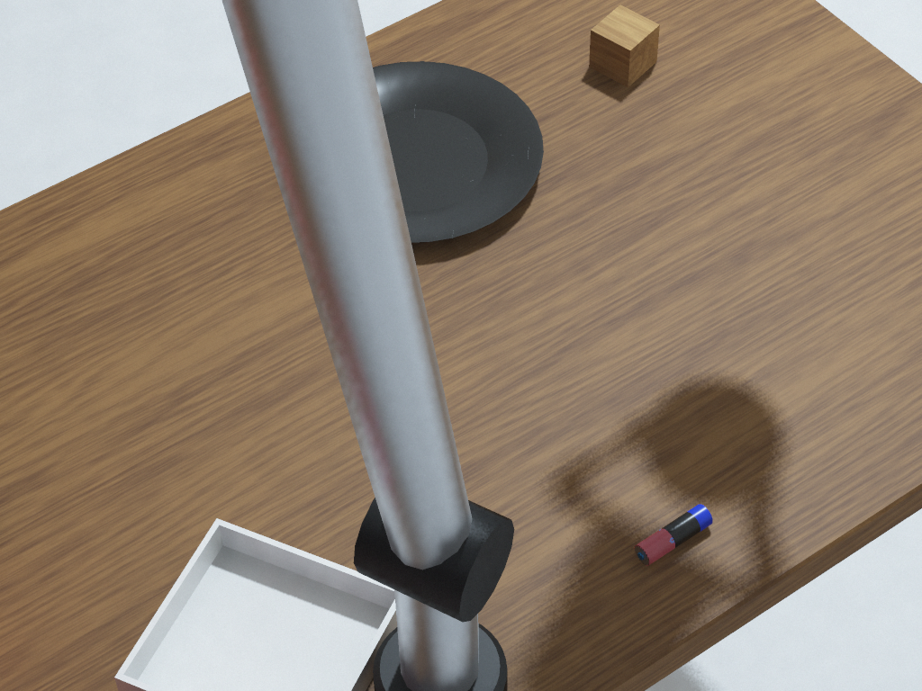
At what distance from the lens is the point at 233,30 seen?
655 millimetres

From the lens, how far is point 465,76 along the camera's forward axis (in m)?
1.451

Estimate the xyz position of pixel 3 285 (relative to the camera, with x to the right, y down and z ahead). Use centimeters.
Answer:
(-30.8, -4.0, 134.5)

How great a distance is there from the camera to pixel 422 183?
1.395 m

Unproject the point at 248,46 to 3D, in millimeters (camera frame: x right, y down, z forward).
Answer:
(-69, -98, 653)

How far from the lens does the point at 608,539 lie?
120.6 centimetres

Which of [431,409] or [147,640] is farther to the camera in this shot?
[147,640]

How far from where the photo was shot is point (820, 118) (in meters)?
1.437

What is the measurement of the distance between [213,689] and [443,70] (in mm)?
523

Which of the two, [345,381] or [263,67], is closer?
[263,67]

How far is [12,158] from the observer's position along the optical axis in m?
2.308

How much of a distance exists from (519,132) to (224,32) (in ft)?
3.625

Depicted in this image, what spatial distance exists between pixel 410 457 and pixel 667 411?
1.333 feet

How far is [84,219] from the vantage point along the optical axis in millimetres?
1383

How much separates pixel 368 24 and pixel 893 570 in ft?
3.157

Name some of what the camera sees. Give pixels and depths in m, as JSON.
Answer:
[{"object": "battery", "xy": [673, 534], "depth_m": 1.191}]

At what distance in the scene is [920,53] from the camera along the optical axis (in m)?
2.400

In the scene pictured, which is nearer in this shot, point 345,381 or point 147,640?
point 345,381
